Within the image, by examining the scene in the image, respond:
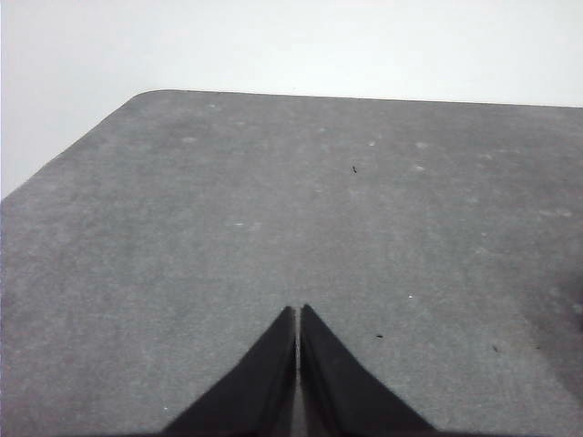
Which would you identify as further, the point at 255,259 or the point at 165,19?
the point at 165,19

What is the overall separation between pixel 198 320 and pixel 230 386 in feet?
0.67

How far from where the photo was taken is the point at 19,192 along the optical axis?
1.343 ft

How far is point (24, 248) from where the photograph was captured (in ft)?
1.10

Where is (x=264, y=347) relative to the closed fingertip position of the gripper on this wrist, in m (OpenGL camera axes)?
(-0.009, 0.000, 0.028)

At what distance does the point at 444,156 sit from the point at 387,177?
106 millimetres

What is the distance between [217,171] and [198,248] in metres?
0.14

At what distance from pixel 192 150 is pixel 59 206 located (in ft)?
0.55

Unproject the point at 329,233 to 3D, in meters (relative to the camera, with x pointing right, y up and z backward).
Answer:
(0.027, -0.013, -0.366)

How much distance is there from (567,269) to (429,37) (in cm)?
46.1

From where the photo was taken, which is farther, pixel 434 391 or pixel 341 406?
pixel 434 391

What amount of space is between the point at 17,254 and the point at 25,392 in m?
0.14

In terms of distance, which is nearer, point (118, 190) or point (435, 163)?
point (118, 190)

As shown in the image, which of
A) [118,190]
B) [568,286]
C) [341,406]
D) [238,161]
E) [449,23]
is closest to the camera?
[341,406]

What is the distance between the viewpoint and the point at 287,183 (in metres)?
0.44

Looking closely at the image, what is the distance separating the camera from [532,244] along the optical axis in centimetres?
36.3

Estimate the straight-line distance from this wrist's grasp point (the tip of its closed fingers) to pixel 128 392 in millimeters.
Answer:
157

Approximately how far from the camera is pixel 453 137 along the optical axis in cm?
57.1

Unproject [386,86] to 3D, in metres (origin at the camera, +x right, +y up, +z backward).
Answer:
(0.149, 0.223, -0.700)

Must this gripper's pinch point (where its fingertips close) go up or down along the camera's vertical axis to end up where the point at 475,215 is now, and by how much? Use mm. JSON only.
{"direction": "up", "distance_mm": 33}

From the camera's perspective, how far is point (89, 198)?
402mm

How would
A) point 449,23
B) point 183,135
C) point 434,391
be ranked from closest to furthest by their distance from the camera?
point 434,391 → point 183,135 → point 449,23

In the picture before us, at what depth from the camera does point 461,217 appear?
1.300 feet

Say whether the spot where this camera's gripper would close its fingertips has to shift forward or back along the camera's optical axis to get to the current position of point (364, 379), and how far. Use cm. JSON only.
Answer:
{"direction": "back", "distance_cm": 4.1}

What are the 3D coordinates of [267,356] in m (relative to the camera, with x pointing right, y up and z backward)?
(-0.007, -0.030, -0.091)

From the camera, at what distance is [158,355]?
251 millimetres

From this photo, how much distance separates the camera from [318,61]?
680 millimetres
